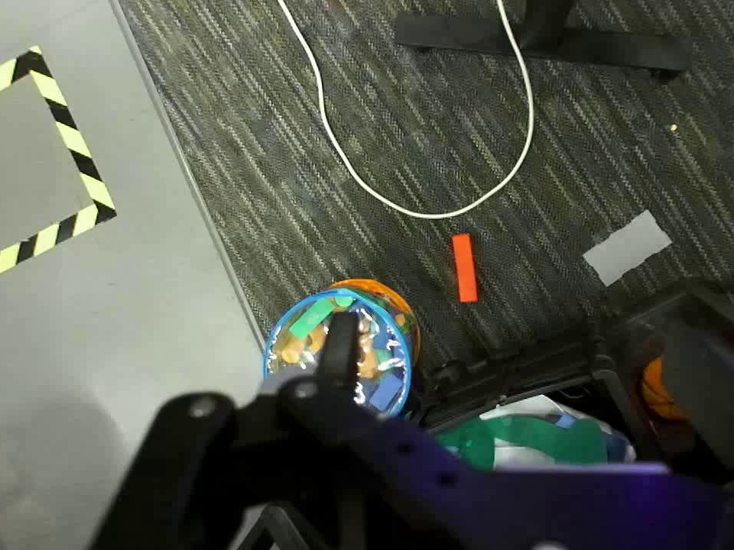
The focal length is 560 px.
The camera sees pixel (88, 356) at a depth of 64 cm.
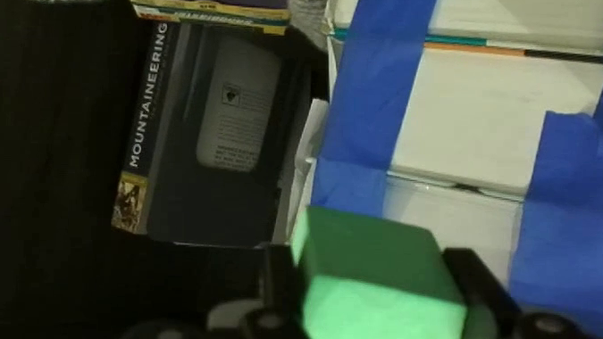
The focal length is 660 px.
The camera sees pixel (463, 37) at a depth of 36 cm.
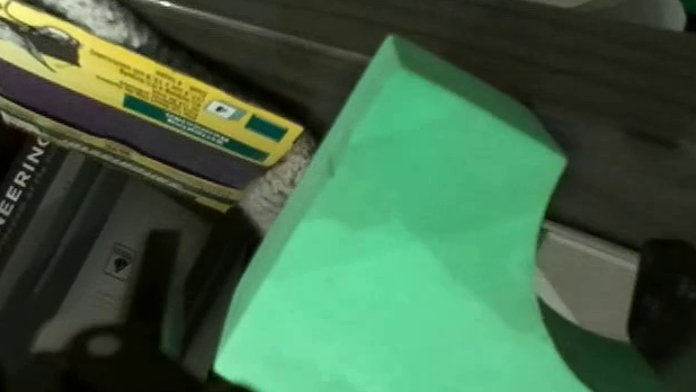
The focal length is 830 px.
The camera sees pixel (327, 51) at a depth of 21 cm.
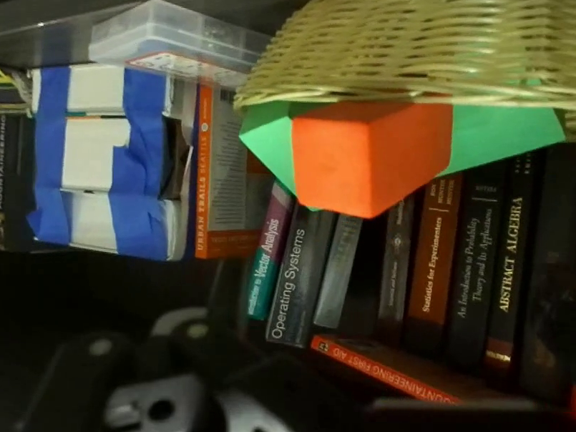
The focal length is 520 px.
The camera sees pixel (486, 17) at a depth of 21 cm.
